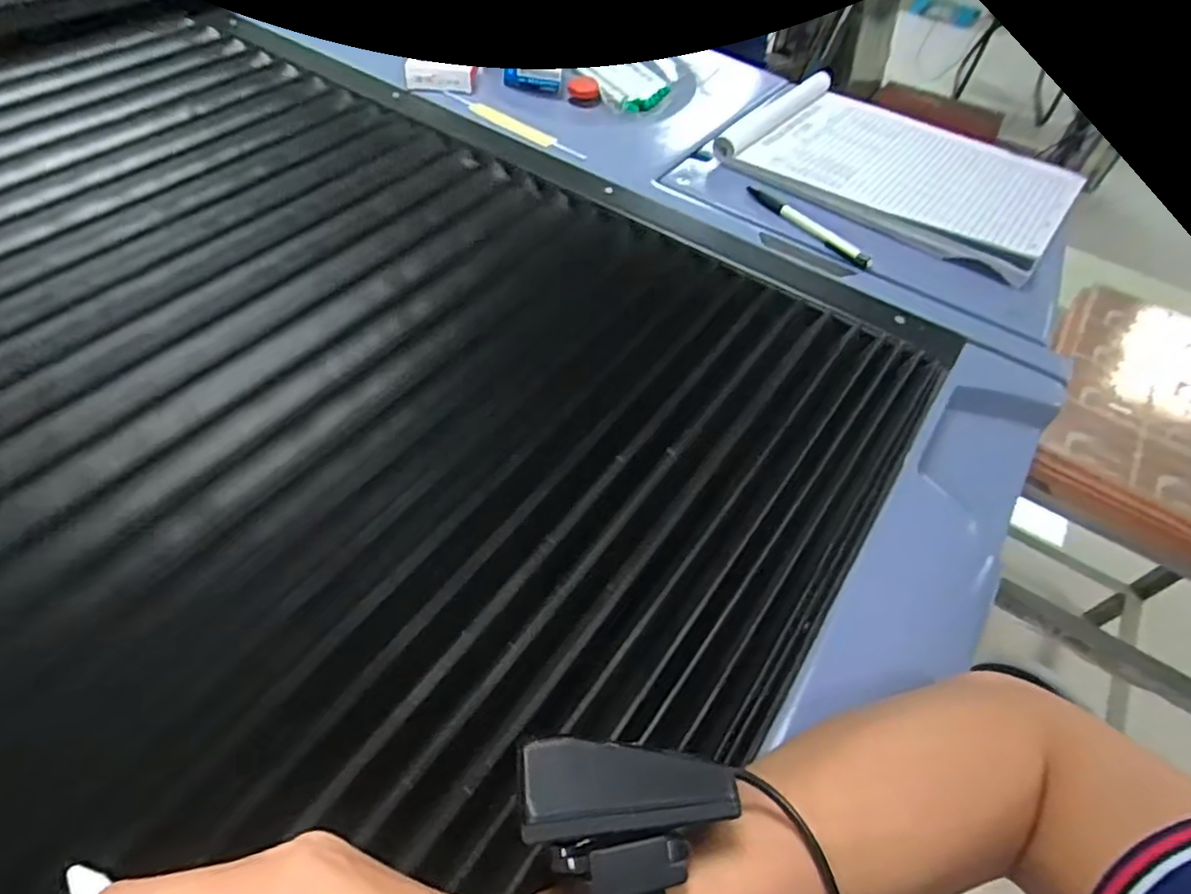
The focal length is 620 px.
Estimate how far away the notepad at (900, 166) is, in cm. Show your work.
Edges: (747, 114), (1053, 239)
True size across the view ≈ 32.9 cm
Size in the image = √((1053 - 747)² + (239 - 114)²) = 331 px
Distance from the camera = focal length × true size / size in the image = 620 × 32.9 / 331 = 61.6 cm
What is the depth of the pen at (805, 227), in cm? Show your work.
Edges: (748, 187), (869, 265)
True size across the view ≈ 12.8 cm
Size in the image = √((869 - 748)² + (265 - 187)²) = 144 px
Distance from the camera = focal length × true size / size in the image = 620 × 12.8 / 144 = 55.1 cm
